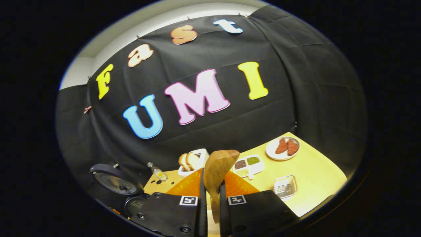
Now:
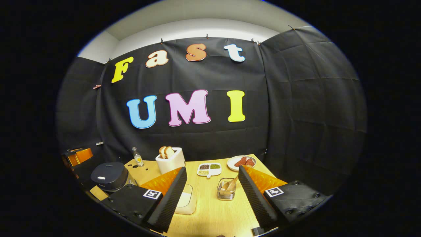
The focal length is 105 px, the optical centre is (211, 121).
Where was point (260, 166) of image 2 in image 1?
[304, 146]
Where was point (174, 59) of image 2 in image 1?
[159, 48]
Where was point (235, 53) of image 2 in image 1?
[229, 26]
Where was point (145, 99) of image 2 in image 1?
[142, 103]
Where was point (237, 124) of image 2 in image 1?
[261, 100]
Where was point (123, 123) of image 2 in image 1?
[128, 138]
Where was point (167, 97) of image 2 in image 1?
[166, 91]
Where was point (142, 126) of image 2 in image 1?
[150, 135]
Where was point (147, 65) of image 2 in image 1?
[130, 65]
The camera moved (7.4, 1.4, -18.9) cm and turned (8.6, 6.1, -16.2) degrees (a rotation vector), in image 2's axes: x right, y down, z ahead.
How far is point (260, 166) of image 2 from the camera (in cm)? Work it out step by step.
Same point in image 1: (304, 146)
Lens distortion: too large to triangulate
Depth by eye ~ 59.9 cm
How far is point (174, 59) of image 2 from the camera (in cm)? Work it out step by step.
Same point in image 1: (159, 48)
Lens distortion: too large to triangulate
Depth by eye ~ 78.9 cm
